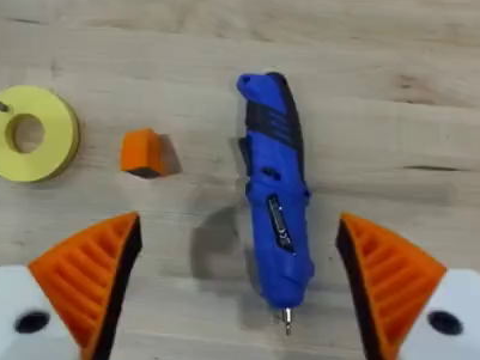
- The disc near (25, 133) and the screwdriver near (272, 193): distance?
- I'd say 24.1 centimeters.
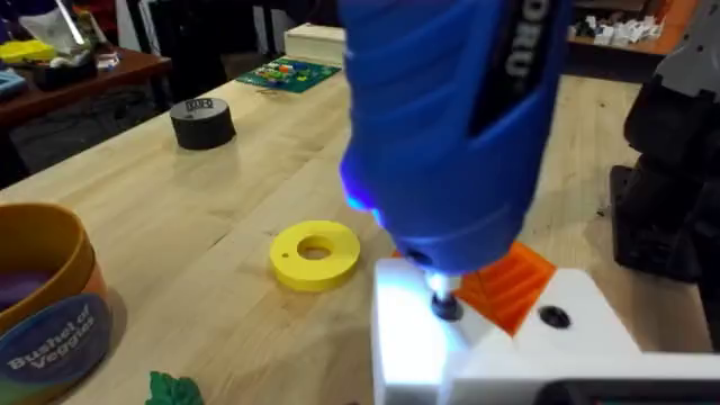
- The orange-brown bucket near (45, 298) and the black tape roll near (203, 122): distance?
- I'd say 38.4 centimeters.
